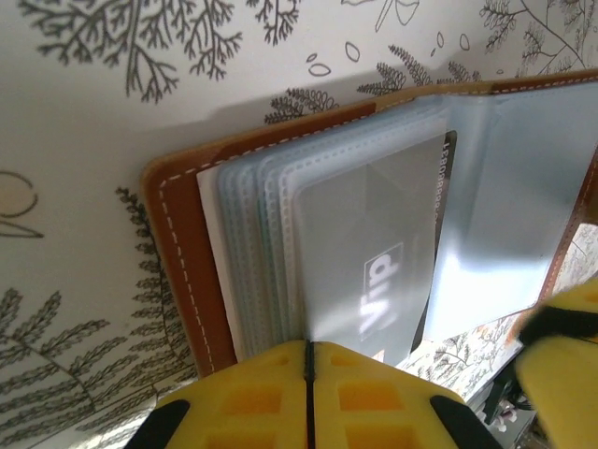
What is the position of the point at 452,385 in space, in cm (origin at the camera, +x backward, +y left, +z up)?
(-25.8, -10.7, -11.5)

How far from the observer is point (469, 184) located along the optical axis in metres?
0.104

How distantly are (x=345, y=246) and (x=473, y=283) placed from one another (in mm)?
71

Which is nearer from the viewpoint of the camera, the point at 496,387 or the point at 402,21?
the point at 402,21

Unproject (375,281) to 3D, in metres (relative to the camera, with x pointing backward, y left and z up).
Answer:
(-0.097, -0.019, -0.015)

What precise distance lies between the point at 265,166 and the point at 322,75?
0.097 feet

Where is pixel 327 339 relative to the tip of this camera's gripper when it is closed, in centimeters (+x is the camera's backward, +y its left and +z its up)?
(0.2, -0.5, 0.6)

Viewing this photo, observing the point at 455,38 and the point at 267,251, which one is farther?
the point at 455,38

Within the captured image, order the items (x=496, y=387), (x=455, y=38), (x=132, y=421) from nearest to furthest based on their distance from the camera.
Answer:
(x=132, y=421)
(x=455, y=38)
(x=496, y=387)

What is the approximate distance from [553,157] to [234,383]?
0.376 feet

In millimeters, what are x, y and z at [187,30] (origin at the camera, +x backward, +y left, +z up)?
(-60, 19, 32)

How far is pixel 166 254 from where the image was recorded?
6.9 centimetres

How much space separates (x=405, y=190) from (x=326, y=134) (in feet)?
0.089

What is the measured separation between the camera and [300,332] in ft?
0.284

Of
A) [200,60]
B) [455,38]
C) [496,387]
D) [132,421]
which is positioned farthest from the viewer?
[496,387]

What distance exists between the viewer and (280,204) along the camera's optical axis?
67mm

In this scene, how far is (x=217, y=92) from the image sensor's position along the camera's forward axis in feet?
0.219

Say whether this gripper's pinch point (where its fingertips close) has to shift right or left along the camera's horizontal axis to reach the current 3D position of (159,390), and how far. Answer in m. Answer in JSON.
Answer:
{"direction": "left", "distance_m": 0.036}

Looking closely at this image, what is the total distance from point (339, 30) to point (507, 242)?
92 mm

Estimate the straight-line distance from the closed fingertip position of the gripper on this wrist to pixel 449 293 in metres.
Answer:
0.061

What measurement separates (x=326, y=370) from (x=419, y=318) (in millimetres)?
61

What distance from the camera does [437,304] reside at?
129 mm

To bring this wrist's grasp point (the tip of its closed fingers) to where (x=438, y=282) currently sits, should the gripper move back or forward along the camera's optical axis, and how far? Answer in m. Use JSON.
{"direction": "forward", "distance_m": 0.030}

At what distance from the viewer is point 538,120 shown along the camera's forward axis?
103mm

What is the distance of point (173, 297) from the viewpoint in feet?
0.257

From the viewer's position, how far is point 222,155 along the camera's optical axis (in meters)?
0.067

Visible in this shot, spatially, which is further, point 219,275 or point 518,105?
point 518,105
